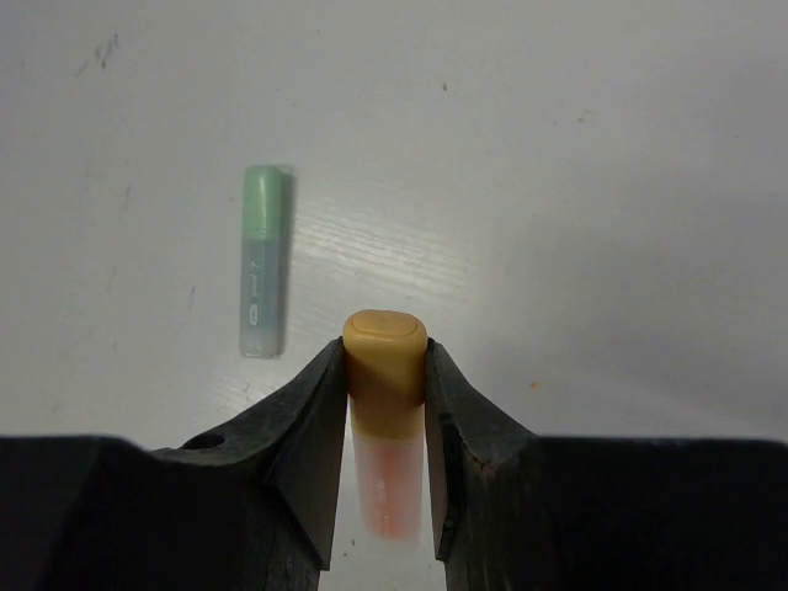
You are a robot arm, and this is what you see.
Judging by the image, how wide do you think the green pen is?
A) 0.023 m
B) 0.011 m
A)

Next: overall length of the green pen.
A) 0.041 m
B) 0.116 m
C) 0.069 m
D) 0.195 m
B)

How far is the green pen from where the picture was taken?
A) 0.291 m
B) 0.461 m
A)

